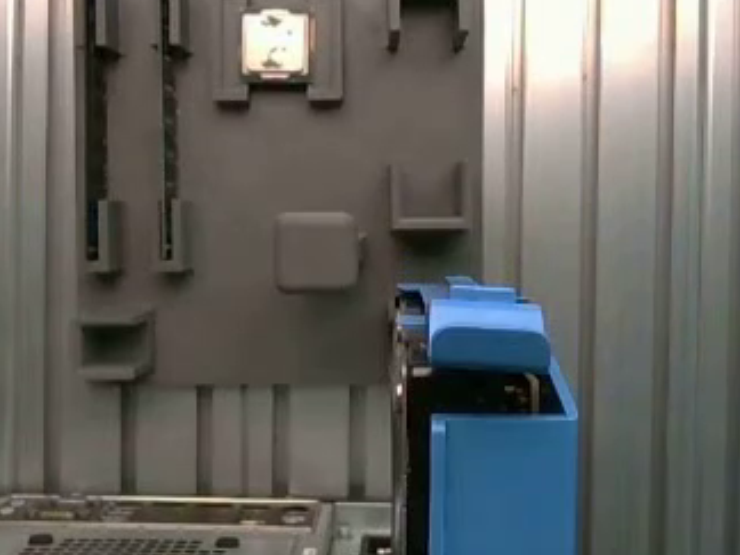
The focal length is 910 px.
If the aim is to nudge the processor chip at (272, 46) so it ends up further from the light-blue carrier, should the gripper contact the processor chip at (272, 46) on its left or right side from the camera's perspective?
right
Measured horizontally, which is nearer the left border of the photo: the processor chip at (272, 46) or the light-blue carrier?
the processor chip
